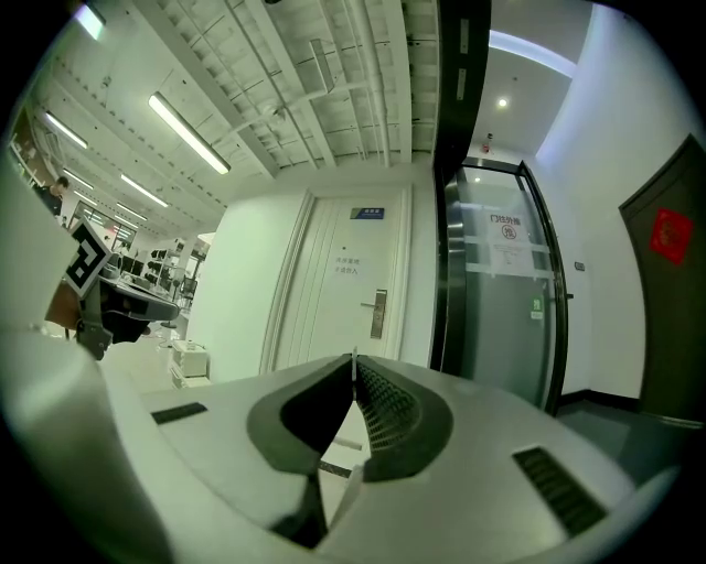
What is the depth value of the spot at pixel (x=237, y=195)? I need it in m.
2.030 meters
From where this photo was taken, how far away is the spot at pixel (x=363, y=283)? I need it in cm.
125.7 centimeters
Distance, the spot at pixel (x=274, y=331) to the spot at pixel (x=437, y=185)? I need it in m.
1.892 meters
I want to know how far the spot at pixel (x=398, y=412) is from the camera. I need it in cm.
6.4 centimeters
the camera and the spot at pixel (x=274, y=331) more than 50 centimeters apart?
Yes
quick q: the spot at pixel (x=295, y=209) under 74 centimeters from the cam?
No
